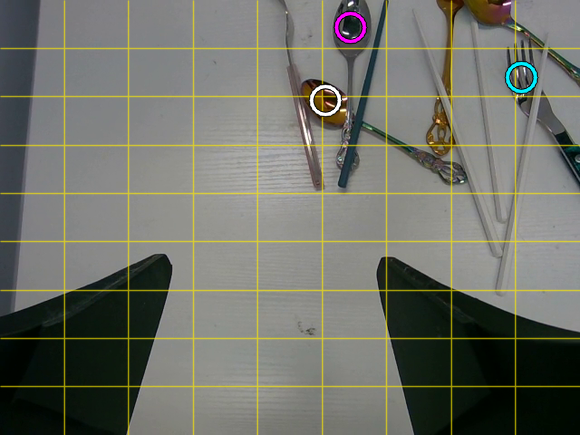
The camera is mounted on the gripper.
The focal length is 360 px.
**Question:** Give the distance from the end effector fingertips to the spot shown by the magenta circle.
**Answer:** ~26.1 cm

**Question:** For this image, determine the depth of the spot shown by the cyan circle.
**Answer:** ~30.8 cm

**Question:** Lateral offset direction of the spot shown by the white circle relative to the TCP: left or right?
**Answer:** Right

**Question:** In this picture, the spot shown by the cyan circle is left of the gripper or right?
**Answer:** Right

